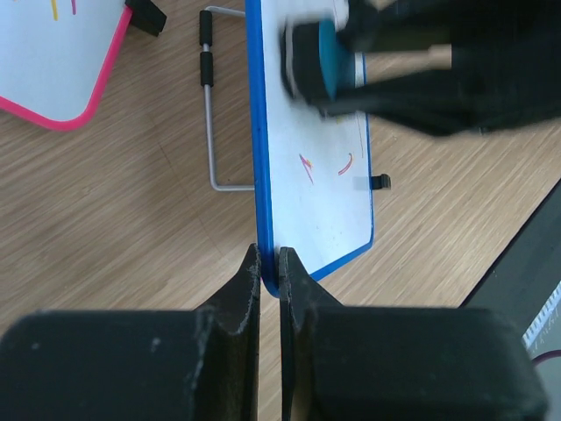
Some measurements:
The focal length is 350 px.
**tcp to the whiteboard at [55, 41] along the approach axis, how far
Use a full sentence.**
The along-axis distance from the fingertips to the whiteboard at [55, 41] works out to 12.6 cm.

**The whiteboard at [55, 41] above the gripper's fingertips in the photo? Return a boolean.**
True.

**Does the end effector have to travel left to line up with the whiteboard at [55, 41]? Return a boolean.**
True

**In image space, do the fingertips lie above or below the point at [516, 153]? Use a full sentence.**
The fingertips appear below the point at [516, 153] in the picture.

